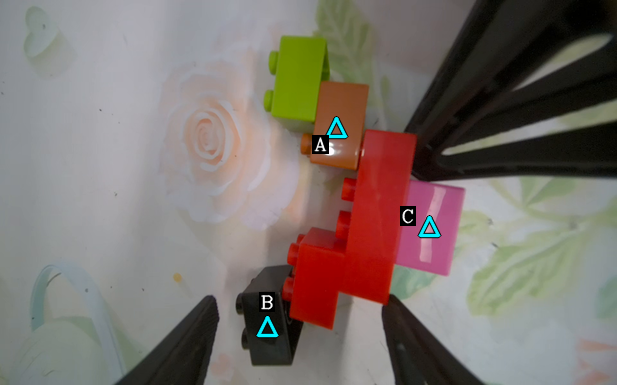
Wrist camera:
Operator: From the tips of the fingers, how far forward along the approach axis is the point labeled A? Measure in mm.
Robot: 29 mm
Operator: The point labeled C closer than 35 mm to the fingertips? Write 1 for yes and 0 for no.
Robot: 0
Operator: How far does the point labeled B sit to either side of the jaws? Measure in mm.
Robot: left: 17 mm
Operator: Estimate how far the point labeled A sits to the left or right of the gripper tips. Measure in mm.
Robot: right: 15 mm
